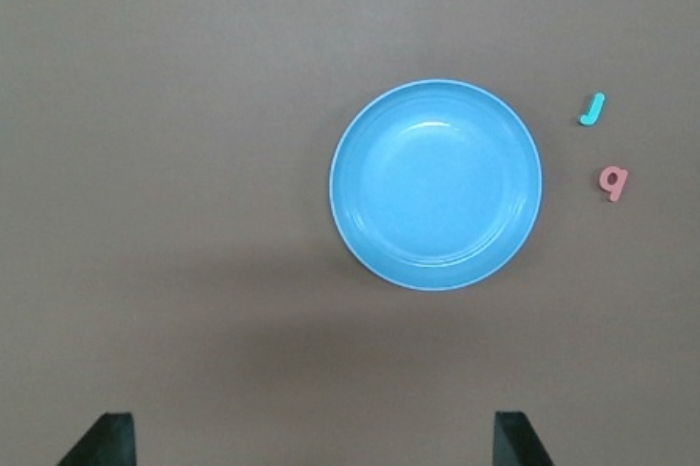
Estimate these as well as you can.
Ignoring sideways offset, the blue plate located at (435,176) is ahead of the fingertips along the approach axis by 43cm.
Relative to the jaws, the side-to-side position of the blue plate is 9cm right.
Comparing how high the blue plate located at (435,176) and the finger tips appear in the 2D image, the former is higher.
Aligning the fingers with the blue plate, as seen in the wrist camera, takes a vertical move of 4cm up.
